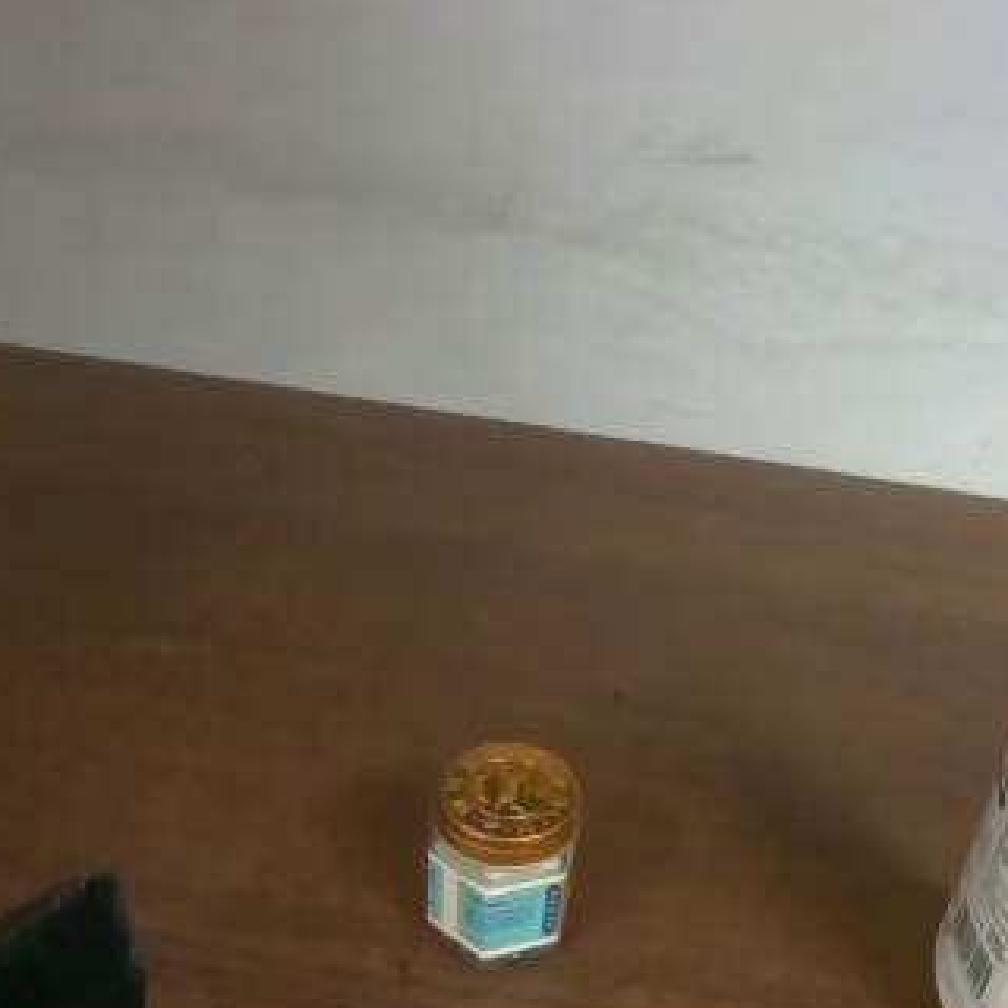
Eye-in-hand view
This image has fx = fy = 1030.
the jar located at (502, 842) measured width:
3.8cm.
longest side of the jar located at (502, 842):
6.0cm.
